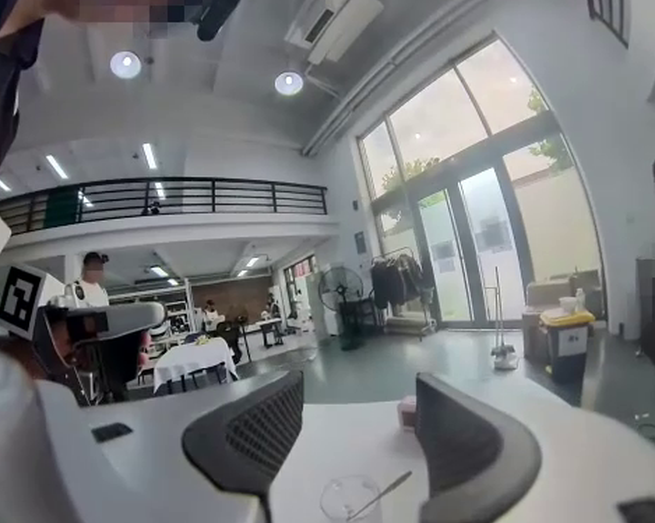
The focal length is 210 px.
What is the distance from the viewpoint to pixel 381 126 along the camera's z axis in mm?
3893

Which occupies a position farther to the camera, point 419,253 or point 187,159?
point 187,159

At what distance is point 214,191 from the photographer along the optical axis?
3.95m

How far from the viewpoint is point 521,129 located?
1.75 m

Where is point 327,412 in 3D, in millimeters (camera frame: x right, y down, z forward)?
(-11, 454, 549)

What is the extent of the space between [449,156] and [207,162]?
4.70m

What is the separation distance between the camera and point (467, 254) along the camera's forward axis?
2713 mm

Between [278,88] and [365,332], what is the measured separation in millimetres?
5131

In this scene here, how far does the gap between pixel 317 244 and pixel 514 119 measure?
5.04 metres

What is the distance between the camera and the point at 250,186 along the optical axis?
442.0 cm

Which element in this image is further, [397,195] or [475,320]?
[397,195]

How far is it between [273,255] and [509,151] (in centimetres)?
603.9

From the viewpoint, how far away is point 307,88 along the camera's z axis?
4198mm

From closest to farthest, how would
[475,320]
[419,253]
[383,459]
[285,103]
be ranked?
[383,459], [475,320], [419,253], [285,103]

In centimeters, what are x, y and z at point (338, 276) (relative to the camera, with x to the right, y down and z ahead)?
(23.8, 33.0, 449.6)

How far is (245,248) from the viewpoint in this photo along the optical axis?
511.1 cm

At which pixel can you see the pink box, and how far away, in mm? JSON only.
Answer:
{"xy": [407, 413], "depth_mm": 373}

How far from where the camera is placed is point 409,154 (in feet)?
11.15

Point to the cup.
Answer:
(351,516)
